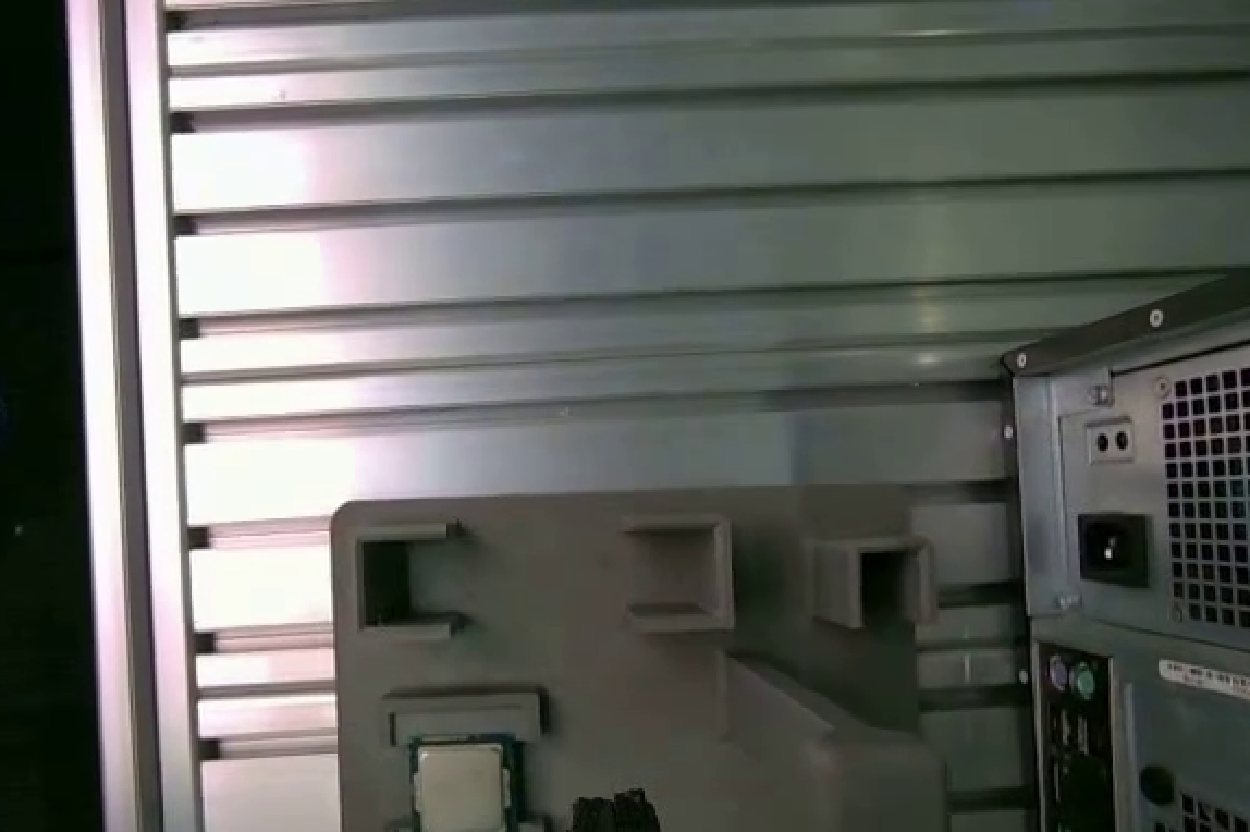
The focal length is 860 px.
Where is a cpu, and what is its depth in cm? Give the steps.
Pixel: (460, 785)
Edges: (411, 789), (524, 782)
Apparent size = √((524 − 411)² + (789 − 782)²) = 113 px
Physical size ≈ 4.0 cm
Distance = focal length × physical size / apparent size = 860 × 4.0 / 113 = 30.4 cm
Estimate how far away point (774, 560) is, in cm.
32.6
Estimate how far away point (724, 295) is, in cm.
33.4
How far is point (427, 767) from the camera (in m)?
0.305
